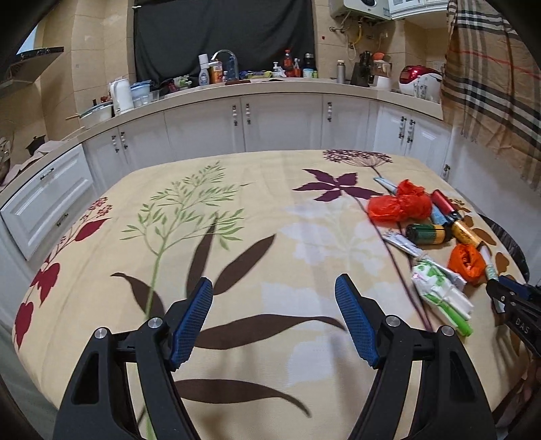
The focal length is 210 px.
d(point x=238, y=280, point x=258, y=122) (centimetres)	103.4
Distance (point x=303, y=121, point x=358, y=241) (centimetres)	101.3
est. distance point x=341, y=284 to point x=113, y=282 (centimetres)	22.7
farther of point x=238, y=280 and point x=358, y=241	point x=358, y=241
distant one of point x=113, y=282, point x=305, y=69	point x=305, y=69
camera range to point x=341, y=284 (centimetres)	10.6
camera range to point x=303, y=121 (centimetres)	103.0
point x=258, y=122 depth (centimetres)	101.4
